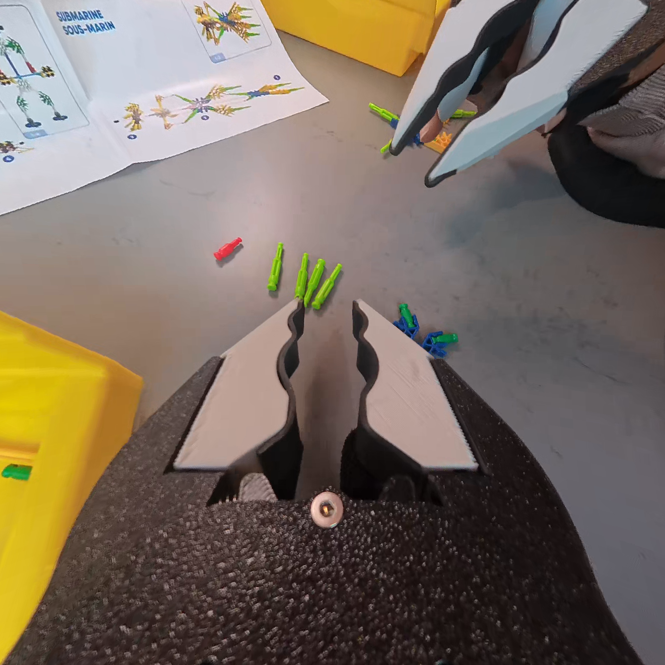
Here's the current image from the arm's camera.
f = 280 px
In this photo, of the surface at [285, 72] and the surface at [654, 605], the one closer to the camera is the surface at [654, 605].
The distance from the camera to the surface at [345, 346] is 17 cm.
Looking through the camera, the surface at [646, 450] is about 16 cm away.
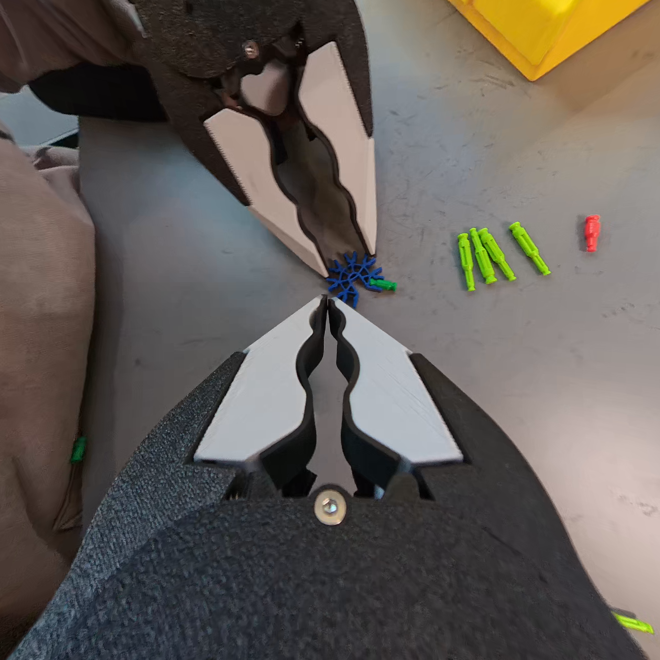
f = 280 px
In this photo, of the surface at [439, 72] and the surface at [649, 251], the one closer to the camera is the surface at [649, 251].
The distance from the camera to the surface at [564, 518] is 15 cm.
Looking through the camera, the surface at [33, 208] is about 17 cm away.
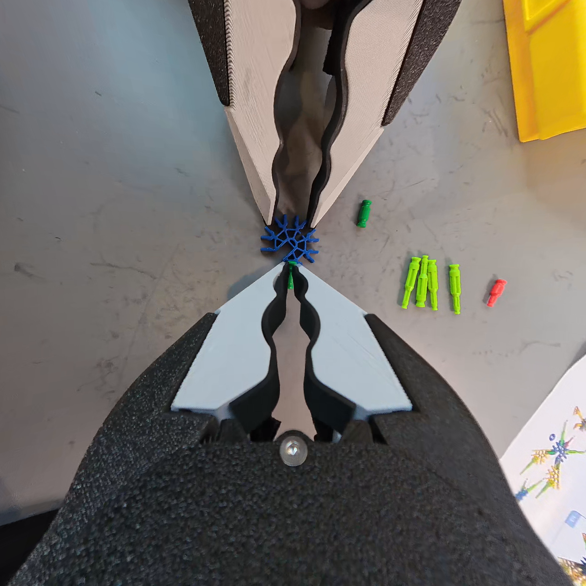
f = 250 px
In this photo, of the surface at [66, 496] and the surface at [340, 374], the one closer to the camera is the surface at [340, 374].
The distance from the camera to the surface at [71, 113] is 14 cm.
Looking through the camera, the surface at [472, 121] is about 17 cm away.
